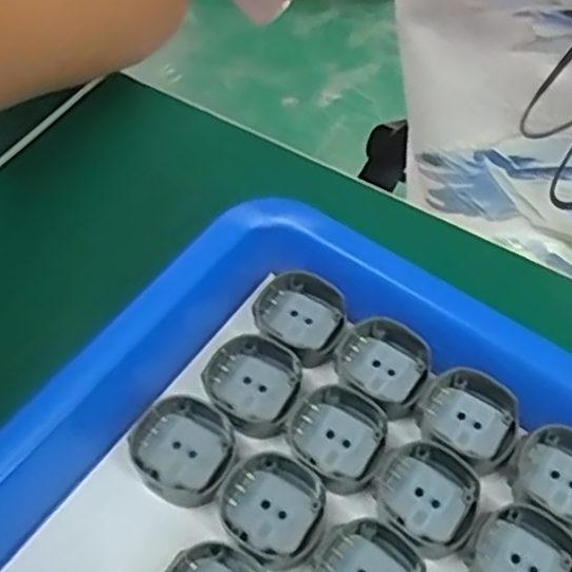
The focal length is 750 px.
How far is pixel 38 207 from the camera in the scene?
29.2cm

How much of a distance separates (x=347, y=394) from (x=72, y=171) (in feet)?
0.478

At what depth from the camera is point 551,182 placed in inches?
10.50

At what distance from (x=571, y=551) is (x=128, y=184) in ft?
0.660

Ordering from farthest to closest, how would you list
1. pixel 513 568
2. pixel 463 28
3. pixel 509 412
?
1. pixel 463 28
2. pixel 509 412
3. pixel 513 568

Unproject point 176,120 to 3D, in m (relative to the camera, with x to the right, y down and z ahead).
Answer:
(-0.044, -0.067, 0.307)

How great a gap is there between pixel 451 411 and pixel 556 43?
4.95 inches

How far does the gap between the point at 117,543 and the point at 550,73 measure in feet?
0.644

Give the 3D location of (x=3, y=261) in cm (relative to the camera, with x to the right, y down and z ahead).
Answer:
(-9.9, -1.0, 28.2)

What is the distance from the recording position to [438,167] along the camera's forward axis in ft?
0.902

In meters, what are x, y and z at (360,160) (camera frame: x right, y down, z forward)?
(0.121, -0.205, 1.211)

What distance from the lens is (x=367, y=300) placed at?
0.237 meters

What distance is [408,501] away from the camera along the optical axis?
21.0cm

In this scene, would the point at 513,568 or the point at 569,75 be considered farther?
the point at 569,75

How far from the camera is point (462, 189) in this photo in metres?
0.276

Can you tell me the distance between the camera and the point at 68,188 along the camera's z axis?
29.9 centimetres

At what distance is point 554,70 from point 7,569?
220 mm

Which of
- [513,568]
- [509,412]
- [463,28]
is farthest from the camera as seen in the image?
[463,28]

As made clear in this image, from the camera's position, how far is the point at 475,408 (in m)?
0.222

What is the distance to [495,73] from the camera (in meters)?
0.252

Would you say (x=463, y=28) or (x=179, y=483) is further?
(x=463, y=28)

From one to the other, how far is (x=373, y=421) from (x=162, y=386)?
65mm

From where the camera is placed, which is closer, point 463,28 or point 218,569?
point 218,569
